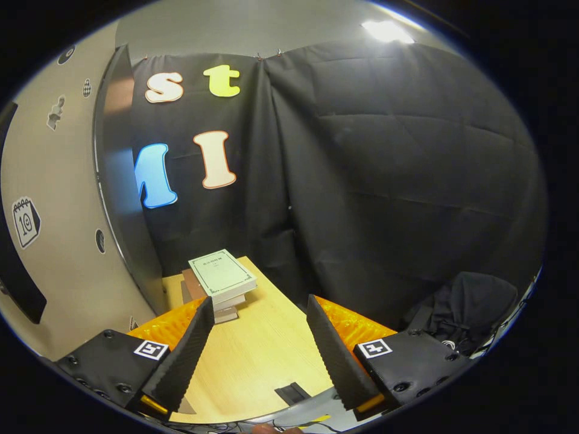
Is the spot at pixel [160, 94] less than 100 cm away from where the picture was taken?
yes
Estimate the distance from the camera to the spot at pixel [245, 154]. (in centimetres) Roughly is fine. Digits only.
86
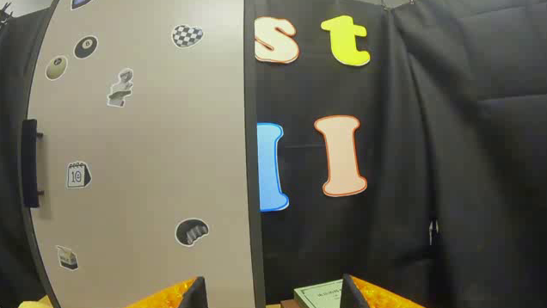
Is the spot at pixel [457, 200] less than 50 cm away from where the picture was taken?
no
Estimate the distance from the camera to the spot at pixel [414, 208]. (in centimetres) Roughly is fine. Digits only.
80
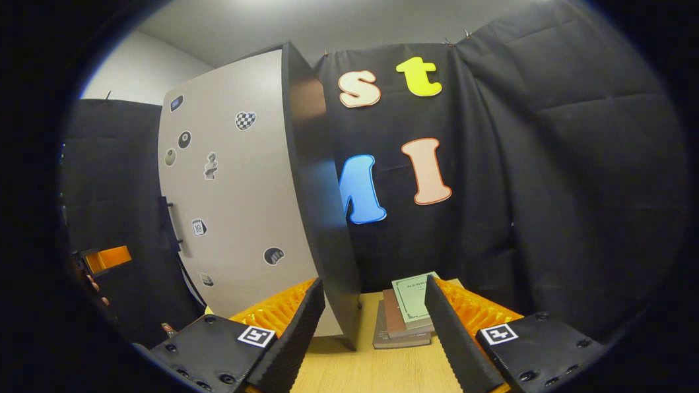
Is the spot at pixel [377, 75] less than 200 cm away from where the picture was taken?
yes
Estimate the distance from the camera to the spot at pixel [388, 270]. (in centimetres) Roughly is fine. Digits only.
83
